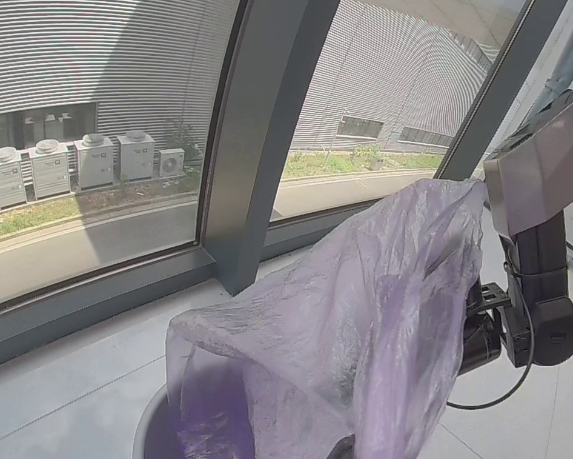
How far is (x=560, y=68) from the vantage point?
5.107 ft

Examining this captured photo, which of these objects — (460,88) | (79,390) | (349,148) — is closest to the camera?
(79,390)

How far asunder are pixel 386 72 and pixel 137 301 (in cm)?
93.6

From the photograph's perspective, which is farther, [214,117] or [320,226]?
[320,226]

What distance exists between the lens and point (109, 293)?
24.32 inches

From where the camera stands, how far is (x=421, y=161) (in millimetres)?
1467

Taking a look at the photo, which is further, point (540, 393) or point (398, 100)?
point (398, 100)

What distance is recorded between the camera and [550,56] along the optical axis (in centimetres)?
165.1

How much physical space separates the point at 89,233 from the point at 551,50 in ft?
9.152

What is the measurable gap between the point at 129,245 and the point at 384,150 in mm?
946

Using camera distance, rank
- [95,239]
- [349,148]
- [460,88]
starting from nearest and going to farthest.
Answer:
1. [95,239]
2. [349,148]
3. [460,88]

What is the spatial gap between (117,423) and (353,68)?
0.974m

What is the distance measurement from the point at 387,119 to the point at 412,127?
21.1 centimetres

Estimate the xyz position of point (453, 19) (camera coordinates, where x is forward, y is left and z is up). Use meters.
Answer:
(0.955, -0.561, 0.798)

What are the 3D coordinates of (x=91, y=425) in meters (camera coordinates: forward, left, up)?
(0.436, 0.341, -0.302)

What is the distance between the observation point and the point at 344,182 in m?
1.137

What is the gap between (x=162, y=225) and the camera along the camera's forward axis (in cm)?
71.7

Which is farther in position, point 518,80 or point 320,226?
point 518,80

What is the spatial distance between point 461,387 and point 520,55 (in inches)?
65.93

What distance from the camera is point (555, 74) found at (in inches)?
62.94

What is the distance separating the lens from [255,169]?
1.918 feet

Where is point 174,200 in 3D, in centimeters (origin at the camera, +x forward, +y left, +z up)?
(70.3, 24.6, 6.6)

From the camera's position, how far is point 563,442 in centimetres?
52.0
